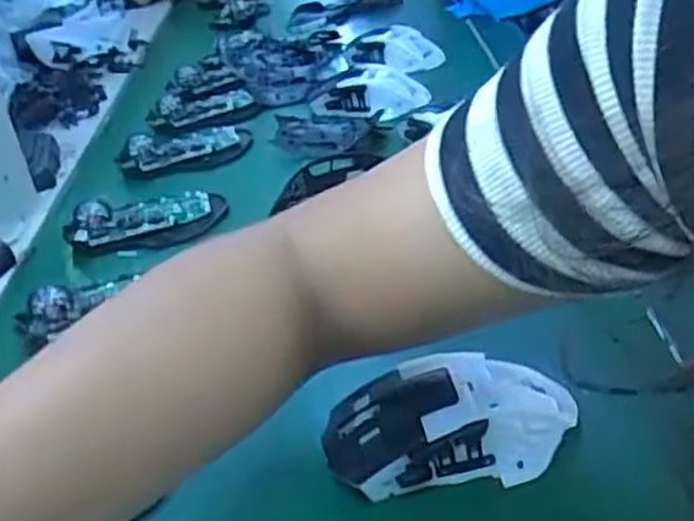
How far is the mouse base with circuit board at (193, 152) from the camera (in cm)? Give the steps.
Edge pixels: (117, 158), (250, 147)
Real size ≈ 11.7 cm
Size in the image = sqrt((250 - 117)^2 + (158 - 147)^2) = 133 px
Focal length ≈ 820 px
Depth = focal length * real size / size in the image = 820 * 11.7 / 133 = 72.1 cm
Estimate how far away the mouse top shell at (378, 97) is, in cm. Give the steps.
Edge pixels: (322, 90), (431, 102)
Real size ≈ 10.0 cm
Size in the image = sqrt((431 - 322)^2 + (102 - 90)^2) = 110 px
Depth = focal length * real size / size in the image = 820 * 10.0 / 110 = 74.5 cm
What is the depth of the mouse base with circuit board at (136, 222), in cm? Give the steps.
Edge pixels: (63, 230), (226, 214)
Real size ≈ 12.2 cm
Size in the image = sqrt((226 - 63)^2 + (230 - 214)^2) = 164 px
Depth = focal length * real size / size in the image = 820 * 12.2 / 164 = 61.0 cm
